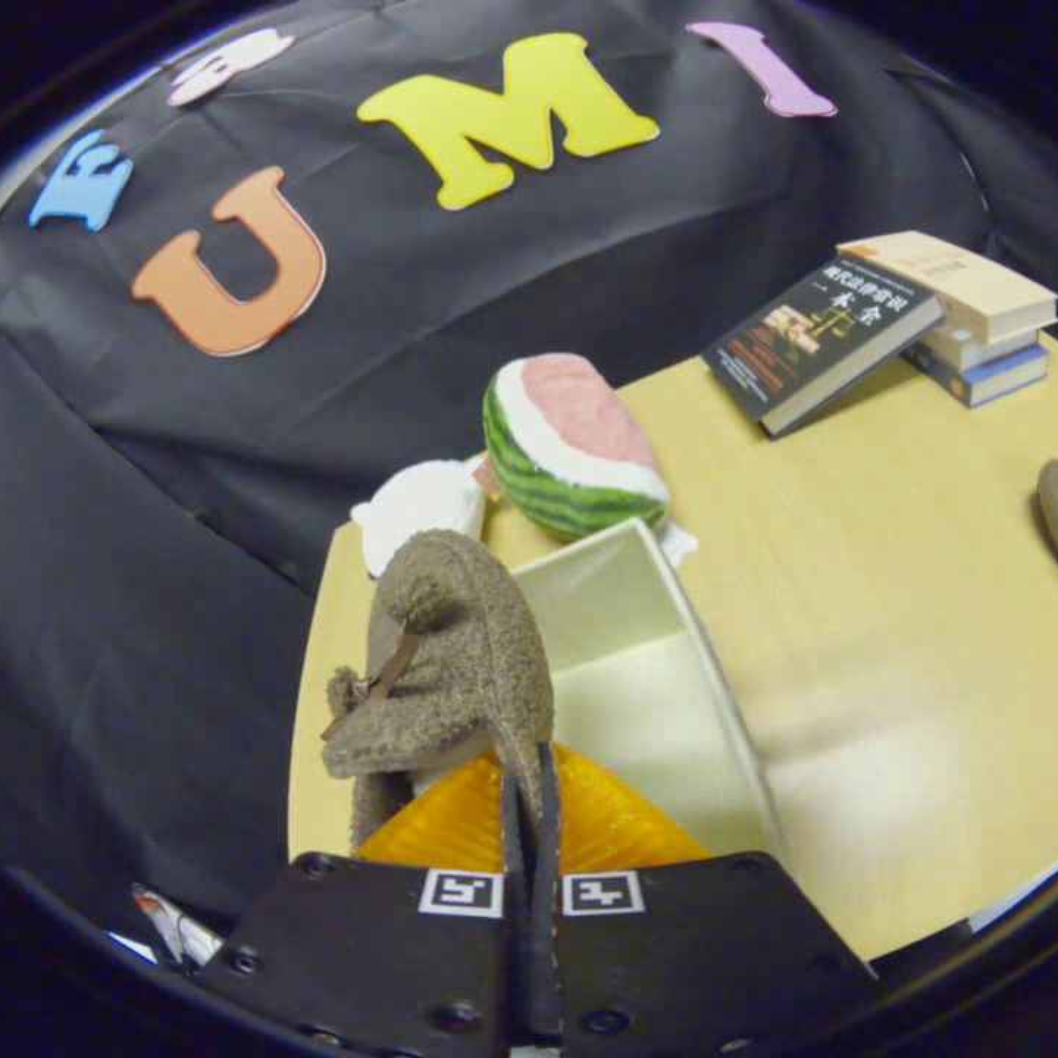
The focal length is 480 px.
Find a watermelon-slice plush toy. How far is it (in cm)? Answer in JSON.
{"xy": [570, 453], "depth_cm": 39.3}
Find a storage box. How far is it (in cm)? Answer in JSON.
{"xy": [648, 717], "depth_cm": 31.7}
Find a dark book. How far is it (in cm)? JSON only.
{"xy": [851, 313], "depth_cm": 37.3}
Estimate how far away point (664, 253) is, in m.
0.562
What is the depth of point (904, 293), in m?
0.317
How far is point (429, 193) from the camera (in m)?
0.461
